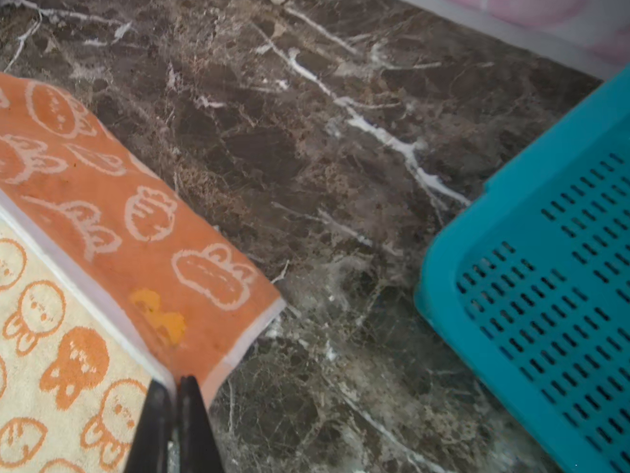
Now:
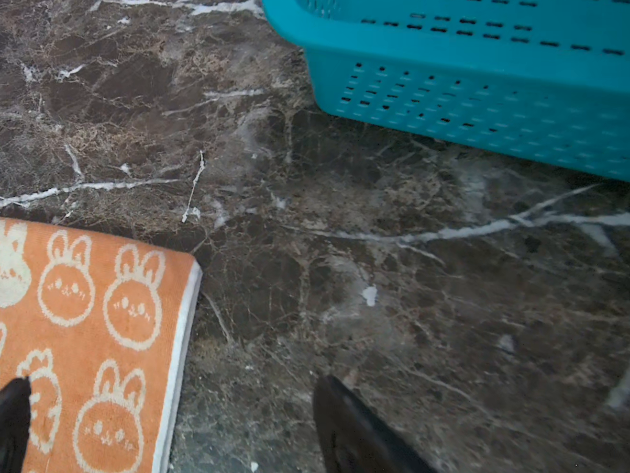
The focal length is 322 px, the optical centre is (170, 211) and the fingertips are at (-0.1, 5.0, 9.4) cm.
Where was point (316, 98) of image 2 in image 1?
[416, 294]
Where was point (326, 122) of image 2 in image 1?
[411, 314]
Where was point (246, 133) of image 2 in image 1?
[335, 273]
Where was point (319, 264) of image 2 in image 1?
[334, 425]
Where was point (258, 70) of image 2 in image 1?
[378, 221]
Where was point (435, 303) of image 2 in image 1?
out of view
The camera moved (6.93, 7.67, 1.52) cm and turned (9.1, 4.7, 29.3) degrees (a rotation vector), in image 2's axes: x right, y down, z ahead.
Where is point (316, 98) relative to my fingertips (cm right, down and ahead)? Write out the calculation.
In image 1: (416, 294)
Lens distortion: small, but non-square pixels can throw off triangulation
Depth ≈ 21.9 cm
Right of the camera ≈ 9.9 cm
Down from the camera ≈ -7.2 cm
Offset = (right, down, depth) - fingertips = (9.9, -7.2, 21.9) - (-0.1, 5.0, 9.4) = (10.0, -12.2, 12.5) cm
Between the fingers? no
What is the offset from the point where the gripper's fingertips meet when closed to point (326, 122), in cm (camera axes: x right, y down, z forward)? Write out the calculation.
In image 1: (411, 314)
Lens distortion: small, but non-square pixels can throw off triangulation
Depth ≈ 23.3 cm
Right of the camera ≈ 11.3 cm
Down from the camera ≈ -6.0 cm
Offset = (right, down, depth) - fingertips = (11.3, -6.0, 23.3) - (-0.1, 5.0, 9.4) = (11.4, -11.0, 13.9) cm
Between the fingers? no
